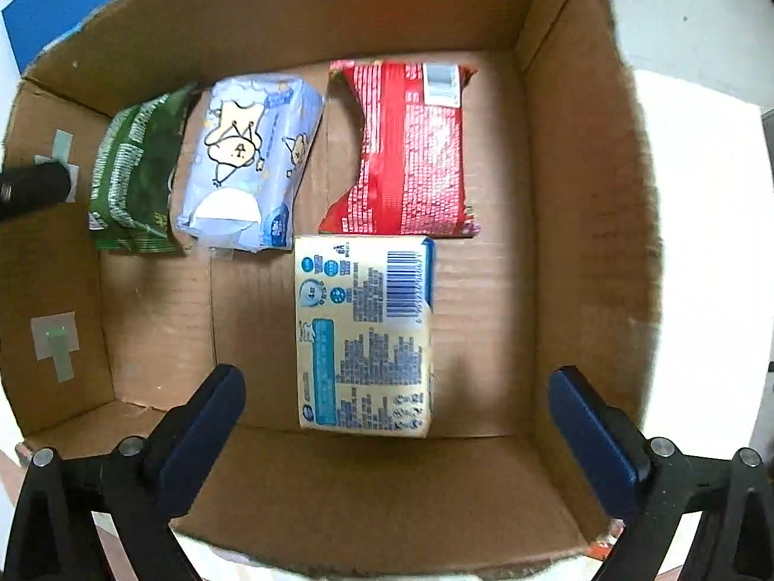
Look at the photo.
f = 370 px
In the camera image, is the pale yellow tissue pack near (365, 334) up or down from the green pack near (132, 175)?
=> down
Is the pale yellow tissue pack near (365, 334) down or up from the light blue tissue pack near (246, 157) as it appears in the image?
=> down
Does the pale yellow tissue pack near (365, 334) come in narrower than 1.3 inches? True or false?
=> false
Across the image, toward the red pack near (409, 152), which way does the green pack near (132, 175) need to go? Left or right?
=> right
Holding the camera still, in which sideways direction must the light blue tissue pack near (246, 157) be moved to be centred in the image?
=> right
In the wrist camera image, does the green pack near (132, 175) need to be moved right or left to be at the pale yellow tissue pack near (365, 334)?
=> right
